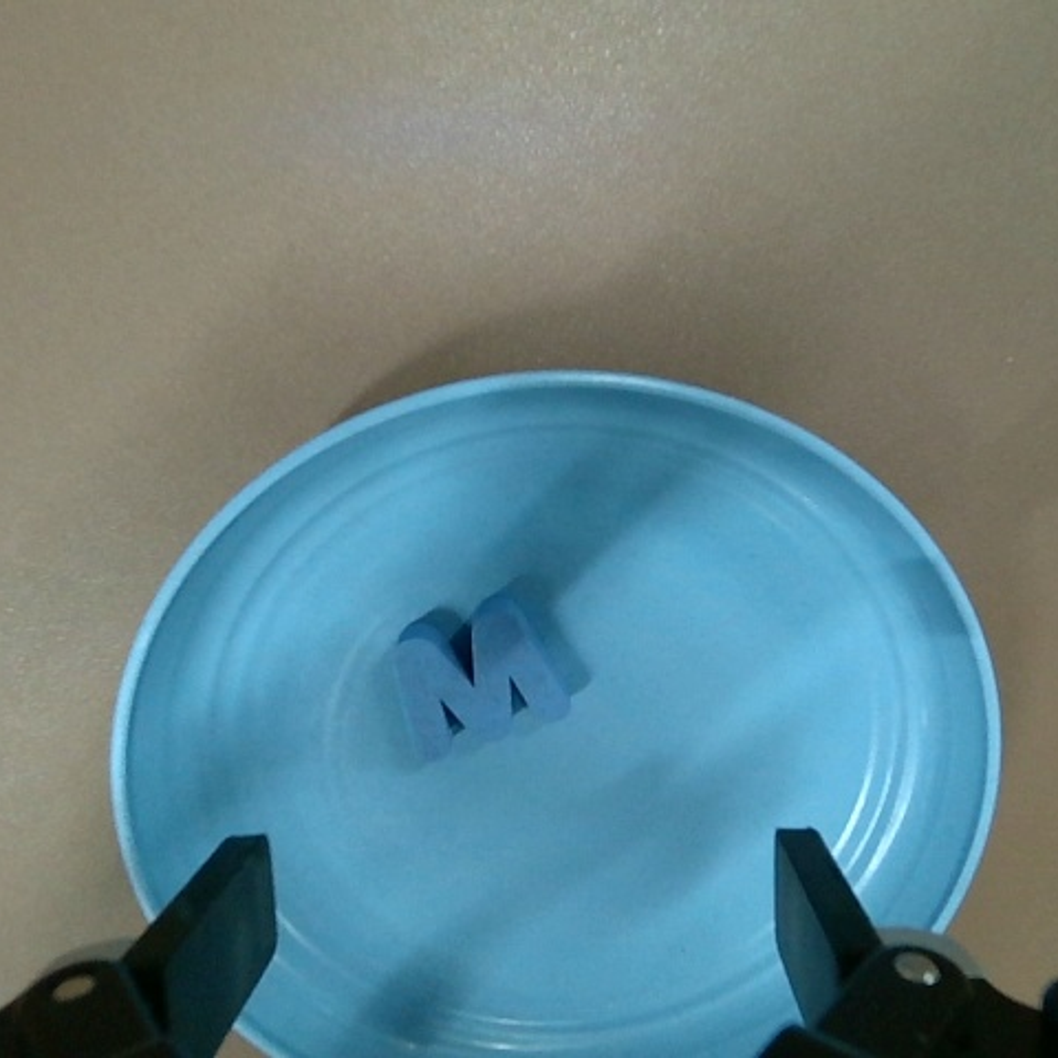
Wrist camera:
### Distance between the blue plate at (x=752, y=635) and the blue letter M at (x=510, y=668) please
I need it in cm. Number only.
5.8

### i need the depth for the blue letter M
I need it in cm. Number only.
19.4

